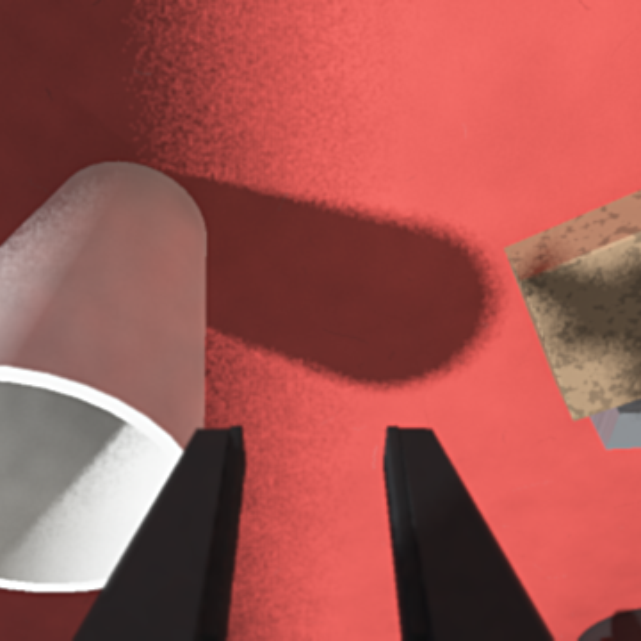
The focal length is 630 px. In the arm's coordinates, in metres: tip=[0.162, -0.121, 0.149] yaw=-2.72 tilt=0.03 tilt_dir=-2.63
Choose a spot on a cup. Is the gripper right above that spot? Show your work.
Cup: pixel (31, 449)
Going straight down, the gripper lands at: (303, 155)
Error right in the picture ≈ -0.069 m
Error up in the picture ≈ -0.047 m
Picture right, in the arm's axes = (cos(yaw), sin(yaw)) = (cos(-2.72), sin(-2.72)) = (-0.912, -0.409)
Picture up, in the arm's axes = (-sin(yaw), cos(yaw)) = (0.409, -0.912)
Move = error right × picture right + error up × picture up = -0.069 × (-0.912, -0.409) + (-0.047) × (0.409, -0.912) = (0.044, 0.071) m
Target = tip + move = (0.162, -0.121) + (0.044, 0.071) = (0.206, -0.050) m
Distance to move = √(0.044² + 0.071²) = 0.084 m
Lined up (within 0.02 m)? 0.084 ≥ 0.02, so no
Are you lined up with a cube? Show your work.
Cube: pixel (632, 422)
Going straight down, the gripper lands at: (303, 155)
Error right in the picture ≈ 0.120 m
Error up in the picture ≈ -0.096 m
Picture right, in the arm's axes = (cos(yaw), sin(yaw)) = (cos(-2.72), sin(-2.72)) = (-0.912, -0.409)
Picture up, in the arm's axes = (-sin(yaw), cos(yaw)) = (0.409, -0.912)
Move = error right × picture right + error up × picture up = 0.120 × (-0.912, -0.409) + (-0.096) × (0.409, -0.912) = (-0.149, 0.038) m
Target = tip + move = (0.162, -0.121) + (-0.149, 0.038) = (0.013, -0.083) m
Distance to move = √((-0.149)² + 0.038²) = 0.154 m
Lined up (within 0.02 m)? 0.154 ≥ 0.02, so no
